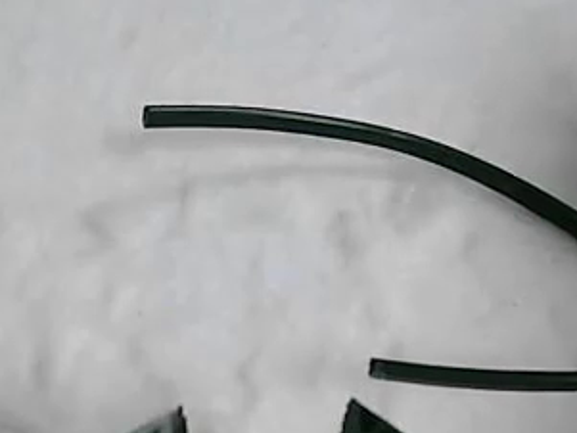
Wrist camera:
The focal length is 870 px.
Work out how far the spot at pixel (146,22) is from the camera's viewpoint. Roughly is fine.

about 0.19 metres

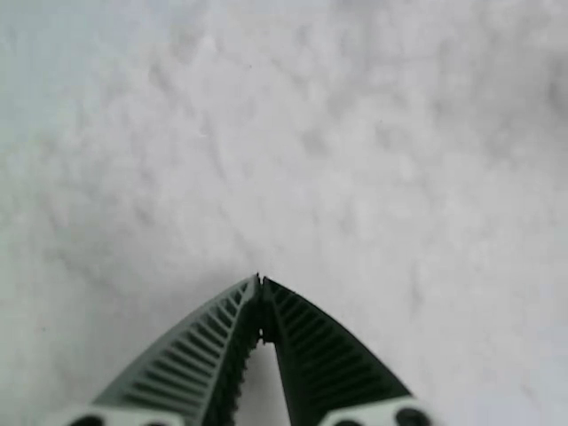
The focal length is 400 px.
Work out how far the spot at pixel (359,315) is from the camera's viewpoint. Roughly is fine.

about 0.12 metres

